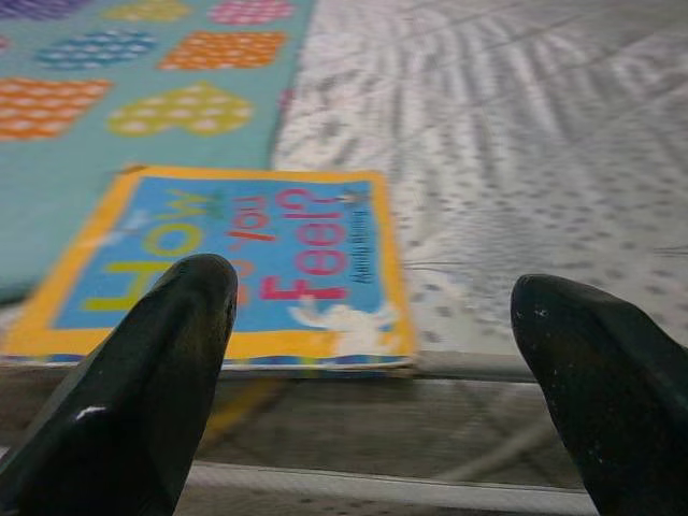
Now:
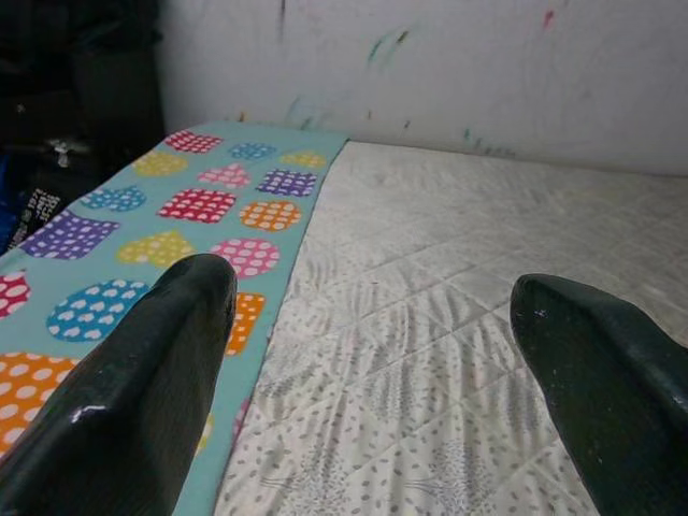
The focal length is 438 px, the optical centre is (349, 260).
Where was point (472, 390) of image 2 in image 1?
[545, 75]
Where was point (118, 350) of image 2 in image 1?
on the gripper
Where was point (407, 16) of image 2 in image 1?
out of view
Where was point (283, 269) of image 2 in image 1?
[301, 14]
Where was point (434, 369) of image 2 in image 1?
[497, 64]
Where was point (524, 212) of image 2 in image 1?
out of view
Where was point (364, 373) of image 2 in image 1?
[418, 70]
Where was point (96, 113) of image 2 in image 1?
out of view
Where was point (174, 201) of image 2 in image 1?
out of view
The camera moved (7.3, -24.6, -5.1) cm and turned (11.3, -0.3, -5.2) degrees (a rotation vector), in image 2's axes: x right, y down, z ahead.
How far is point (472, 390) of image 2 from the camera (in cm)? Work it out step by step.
In image 1: (545, 75)
Lens distortion: small
Corrected for the turn = (545, 75) rotated by (-11.3, 0.3, 5.2) degrees = (548, 187)
Disparity in y = 187 − 390 = -203 px
Pixels from centre = 187 − 260 = -73 px
Depth = (focal length × move down − pixels from centre × move ahead) ÷ disparity = (438 × (-24.6) − (-73) × (-5.1)) ÷ (-203) = (-10774.8 − 372.3) ÷ (-203) = -11147.1 ÷ (-203) = 54.9 cm
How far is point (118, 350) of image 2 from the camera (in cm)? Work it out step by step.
In image 1: it moves with the camera, so can't triangulate
Depth by eye ≈ 6.3 cm
